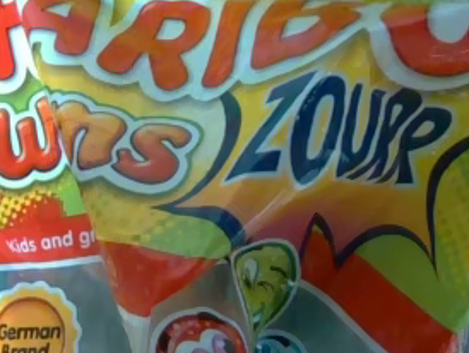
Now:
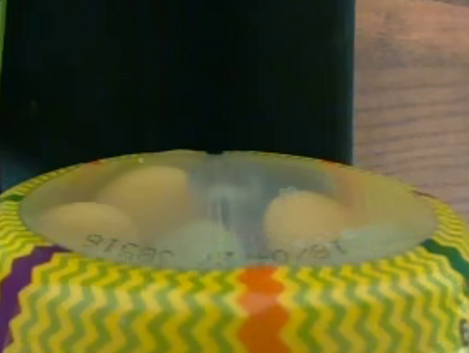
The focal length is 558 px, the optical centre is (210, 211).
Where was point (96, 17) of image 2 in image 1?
hidden
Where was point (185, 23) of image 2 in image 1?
out of view
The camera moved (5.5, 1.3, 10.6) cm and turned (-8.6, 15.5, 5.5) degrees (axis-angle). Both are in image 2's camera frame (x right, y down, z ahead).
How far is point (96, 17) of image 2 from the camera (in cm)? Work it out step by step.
Match in image 1: hidden, so can't triangulate
Depth: about 14.2 cm
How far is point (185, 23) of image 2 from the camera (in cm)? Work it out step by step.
Match in image 1: out of view, so can't triangulate
Depth: about 14.9 cm
